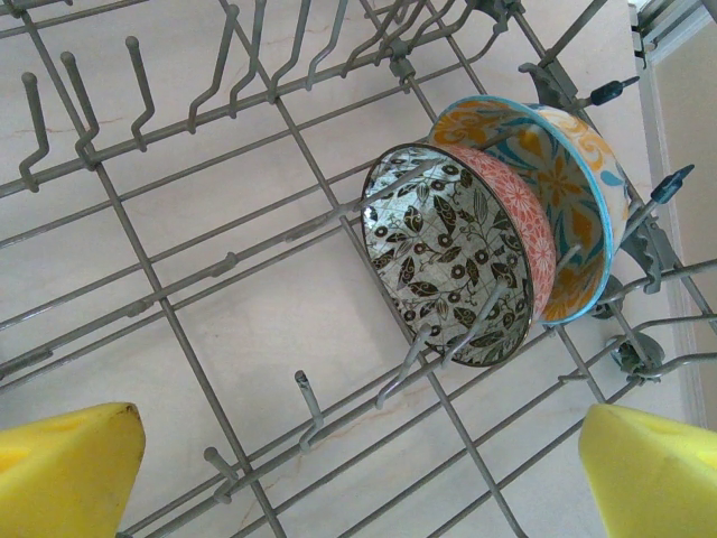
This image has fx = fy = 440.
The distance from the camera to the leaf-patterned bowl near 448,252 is 10.6 inches.
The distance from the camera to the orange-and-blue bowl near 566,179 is 9.0 inches.
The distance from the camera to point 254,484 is 8.5 inches.
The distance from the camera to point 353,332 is 11.0 inches.
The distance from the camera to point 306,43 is 12.5 inches.
